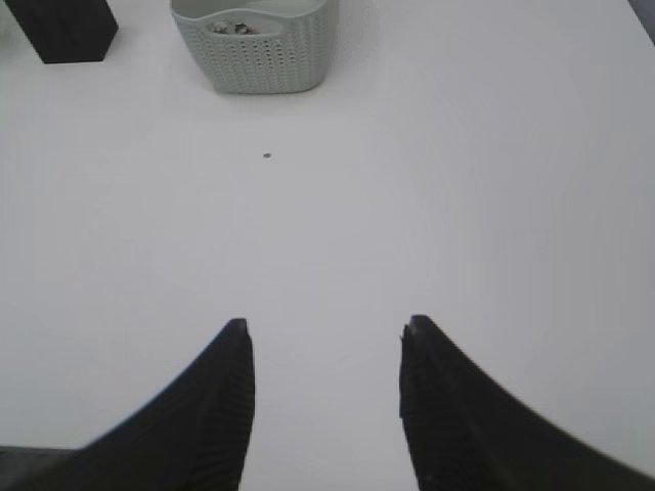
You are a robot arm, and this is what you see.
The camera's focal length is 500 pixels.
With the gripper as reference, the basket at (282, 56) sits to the left.
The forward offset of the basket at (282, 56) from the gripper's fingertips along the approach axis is 391 millimeters.
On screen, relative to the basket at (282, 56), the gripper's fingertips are lower.
